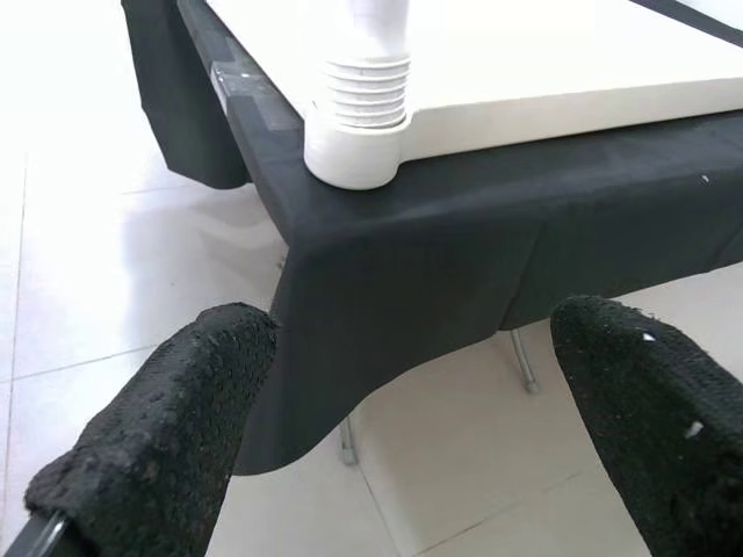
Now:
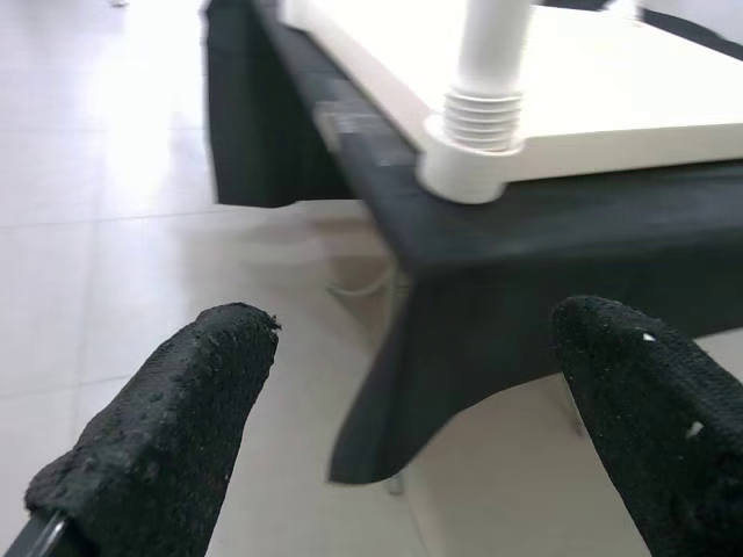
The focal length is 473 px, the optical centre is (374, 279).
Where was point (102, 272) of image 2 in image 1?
[38, 258]
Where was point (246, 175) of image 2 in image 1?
[183, 150]
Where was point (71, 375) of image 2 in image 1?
[7, 368]
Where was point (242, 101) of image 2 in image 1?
[169, 70]
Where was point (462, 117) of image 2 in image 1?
[343, 88]
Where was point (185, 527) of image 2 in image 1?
on the gripper
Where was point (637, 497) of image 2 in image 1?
on the gripper
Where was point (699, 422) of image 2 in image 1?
on the gripper
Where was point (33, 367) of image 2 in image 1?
out of view
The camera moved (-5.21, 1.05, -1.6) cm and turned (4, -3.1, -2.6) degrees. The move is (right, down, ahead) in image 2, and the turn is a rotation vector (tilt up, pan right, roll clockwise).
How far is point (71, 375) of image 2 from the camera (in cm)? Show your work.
In image 1: (7, 368)
Lens distortion: small
Without the rotation = (7, 368) rotated by (-4, 3.1, 2.6) degrees = (37, 383)
Shift in x = 37 - 71 = -34 px
Pixels from centre = 37 - 374 = -337 px
Depth = (focal length * move right - pixels from centre * move ahead) / shift = (473 * (-5.21) - (-337) * (-1.6)) / (-34) = (-2464.33 - 539.2) / (-34) = -3003.53 / (-34) = 88.3 cm
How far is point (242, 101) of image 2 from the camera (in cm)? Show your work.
In image 1: (169, 70)
Lens distortion: small
Without the rotation = (169, 70) rotated by (-4, 3.1, 2.6) degrees = (212, 104)
Shift in x = 212 - 242 = -30 px
Pixels from centre = 212 - 374 = -162 px
Depth = (focal length * move right - pixels from centre * move ahead) / shift = (473 * (-5.21) - (-162) * (-1.6)) / (-30) = (-2464.33 - 259.2) / (-30) = -2723.53 / (-30) = 90.8 cm
